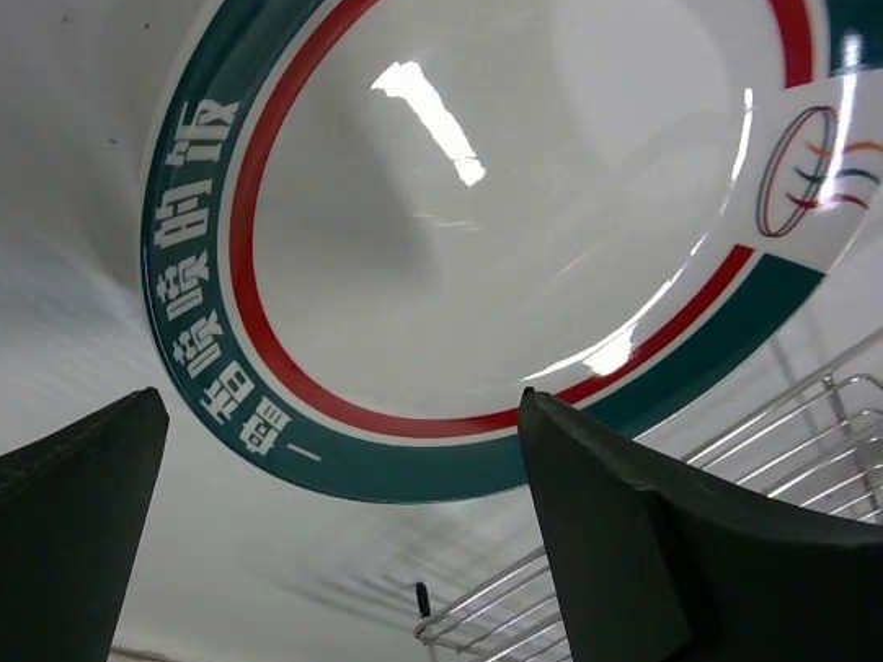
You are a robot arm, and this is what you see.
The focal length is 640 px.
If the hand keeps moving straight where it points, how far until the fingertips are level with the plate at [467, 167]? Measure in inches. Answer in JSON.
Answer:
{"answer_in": 2.0}
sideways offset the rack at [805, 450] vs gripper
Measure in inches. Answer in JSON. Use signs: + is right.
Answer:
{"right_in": 8.9}
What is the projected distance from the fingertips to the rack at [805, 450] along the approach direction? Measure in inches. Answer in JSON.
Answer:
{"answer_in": 2.8}
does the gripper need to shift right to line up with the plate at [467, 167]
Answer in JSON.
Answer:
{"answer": true}
